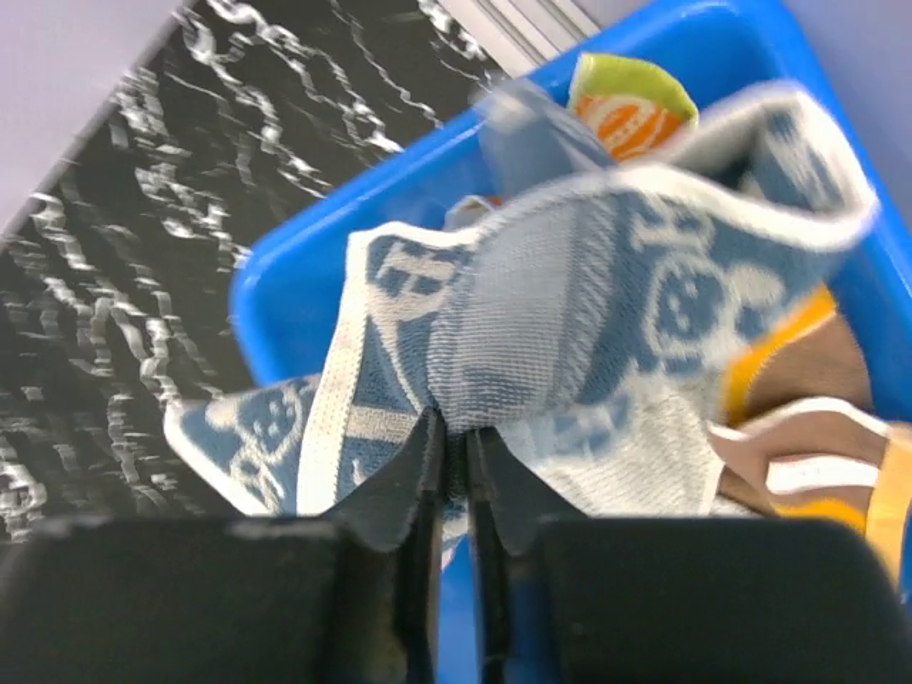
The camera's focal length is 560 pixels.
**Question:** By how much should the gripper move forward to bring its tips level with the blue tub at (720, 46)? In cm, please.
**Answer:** approximately 18 centimetres

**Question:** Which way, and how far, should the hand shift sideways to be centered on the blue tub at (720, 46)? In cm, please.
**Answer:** 12 centimetres right

